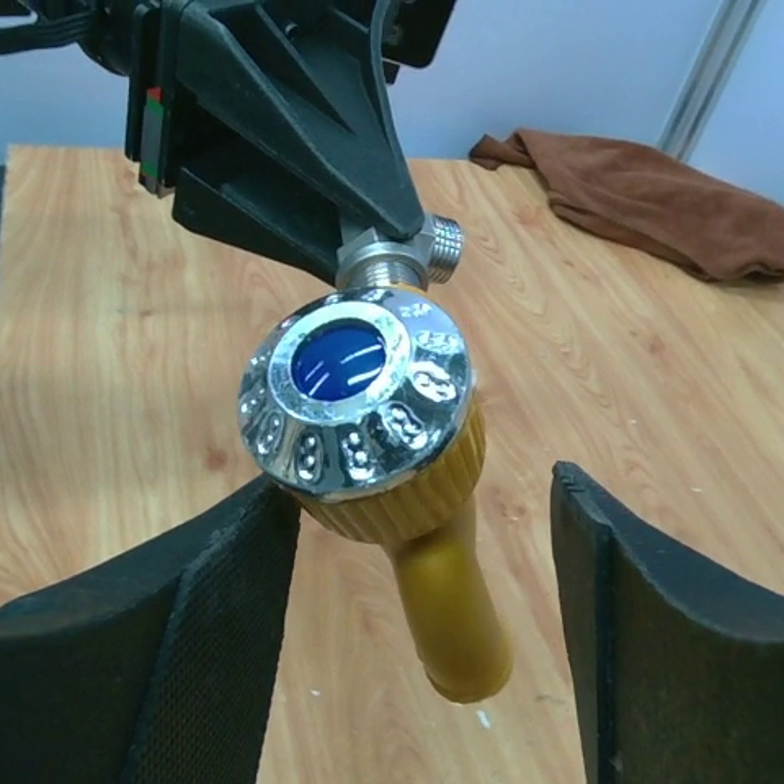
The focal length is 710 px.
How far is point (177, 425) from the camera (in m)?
0.404
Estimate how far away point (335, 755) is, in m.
0.301
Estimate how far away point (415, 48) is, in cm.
30.3
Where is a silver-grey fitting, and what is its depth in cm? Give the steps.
Pixel: (378, 262)
Edges: (338, 251), (461, 251)
Size in pixels = 461 - 338 = 123 px
True size ≈ 3.5 cm
Depth = focal length * true size / size in pixels = 710 * 3.5 / 123 = 20.2 cm
